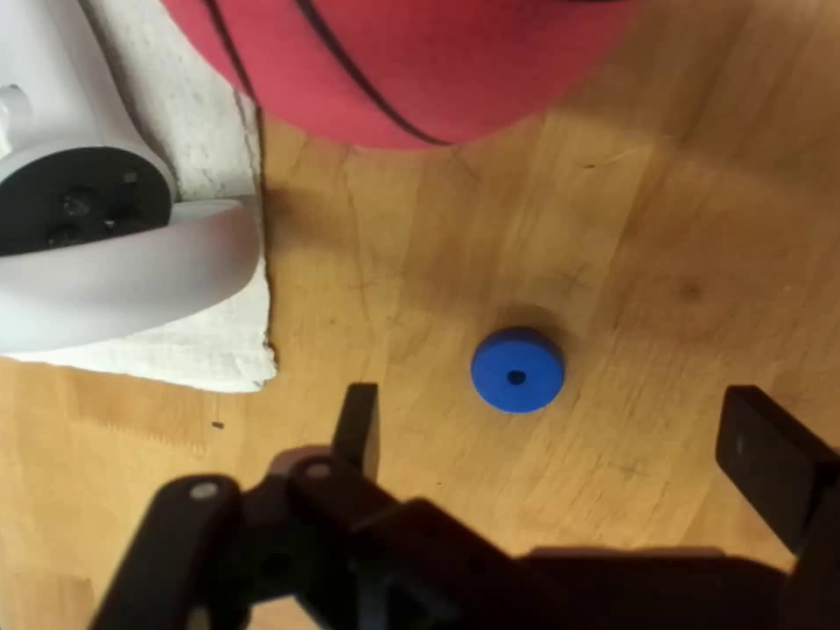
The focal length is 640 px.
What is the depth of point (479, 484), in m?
0.30
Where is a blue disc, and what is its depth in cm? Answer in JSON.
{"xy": [519, 364], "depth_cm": 25.6}
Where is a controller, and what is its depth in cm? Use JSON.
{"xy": [91, 261], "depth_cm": 16.8}
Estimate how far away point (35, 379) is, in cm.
31.2
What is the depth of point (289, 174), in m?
0.24
